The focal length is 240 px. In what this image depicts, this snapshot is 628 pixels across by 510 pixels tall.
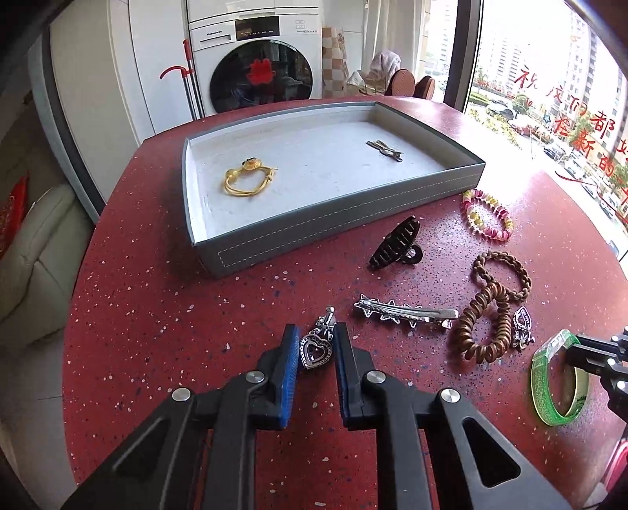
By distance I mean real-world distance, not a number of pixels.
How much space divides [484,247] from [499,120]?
5.126 metres

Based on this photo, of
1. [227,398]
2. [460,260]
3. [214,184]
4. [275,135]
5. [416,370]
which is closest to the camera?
[227,398]

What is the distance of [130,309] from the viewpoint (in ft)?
0.477

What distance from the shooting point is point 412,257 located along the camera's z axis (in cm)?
16.3

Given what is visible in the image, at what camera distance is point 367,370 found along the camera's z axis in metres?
0.082

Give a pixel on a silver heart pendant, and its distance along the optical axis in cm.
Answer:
(314, 349), 12.5 cm

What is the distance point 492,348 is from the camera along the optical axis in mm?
105

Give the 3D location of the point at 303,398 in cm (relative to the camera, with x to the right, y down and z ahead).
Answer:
(-0.7, 6.9, 11.4)

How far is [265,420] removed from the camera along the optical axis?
61 mm

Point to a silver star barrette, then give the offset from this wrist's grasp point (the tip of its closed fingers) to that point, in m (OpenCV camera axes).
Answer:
(404, 312), offset (0.053, -0.008, 0.006)

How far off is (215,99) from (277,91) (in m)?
0.302

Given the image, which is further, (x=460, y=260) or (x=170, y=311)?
(x=460, y=260)

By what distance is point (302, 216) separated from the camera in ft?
0.492

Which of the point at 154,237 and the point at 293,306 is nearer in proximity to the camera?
the point at 293,306

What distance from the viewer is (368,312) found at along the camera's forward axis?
0.141 m

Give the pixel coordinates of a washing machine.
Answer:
[251, 59]

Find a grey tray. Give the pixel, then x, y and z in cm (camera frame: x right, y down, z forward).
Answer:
(333, 220), at (1.2, -3.3, 16.6)

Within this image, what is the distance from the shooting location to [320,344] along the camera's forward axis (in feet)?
0.412

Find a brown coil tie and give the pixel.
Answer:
(482, 326)

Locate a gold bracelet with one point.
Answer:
(247,179)

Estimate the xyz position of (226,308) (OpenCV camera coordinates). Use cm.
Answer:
(-5.8, 2.6, 14.7)

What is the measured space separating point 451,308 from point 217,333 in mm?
152
